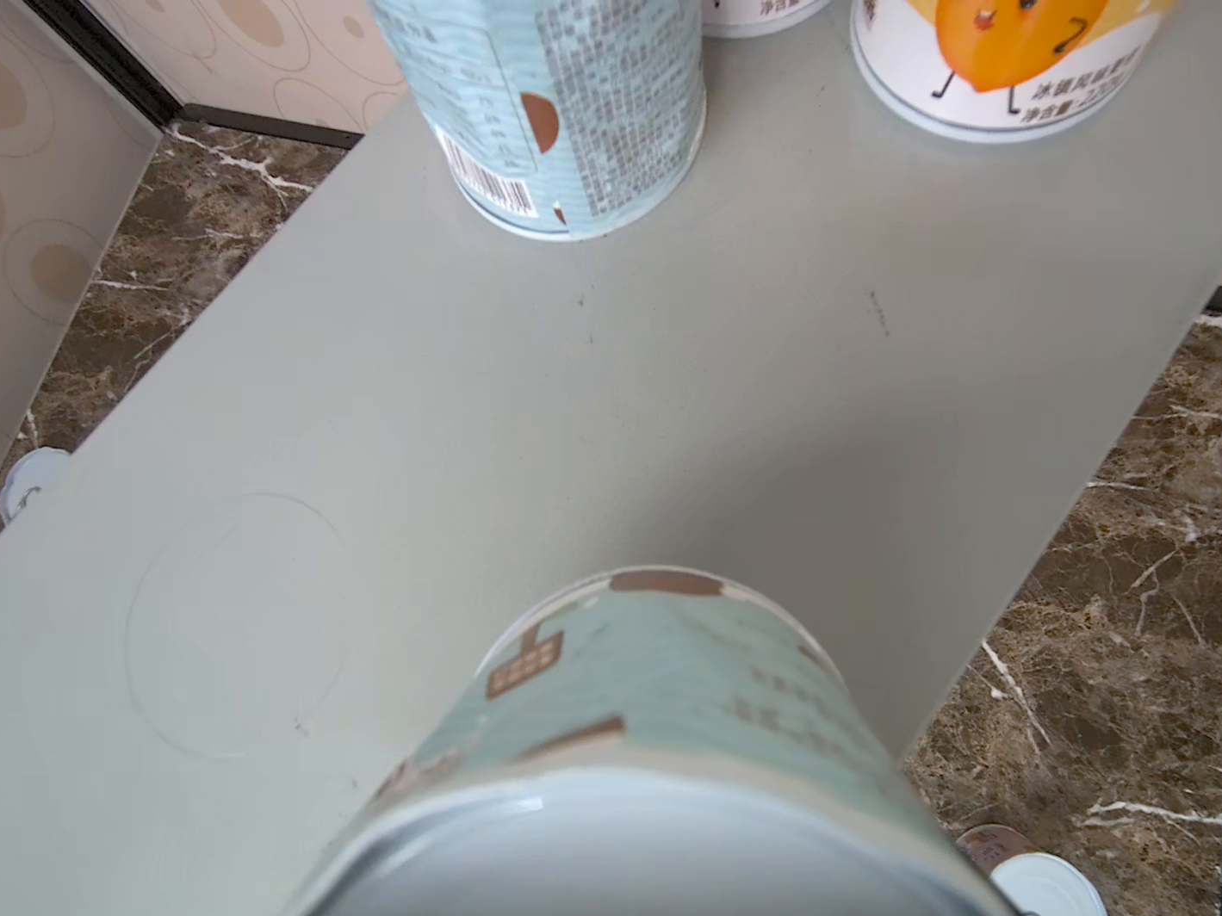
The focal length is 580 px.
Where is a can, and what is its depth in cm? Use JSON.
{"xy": [561, 95], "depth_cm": 11.9}
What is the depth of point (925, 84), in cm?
14.4
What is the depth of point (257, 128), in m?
0.642
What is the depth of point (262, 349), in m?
0.160
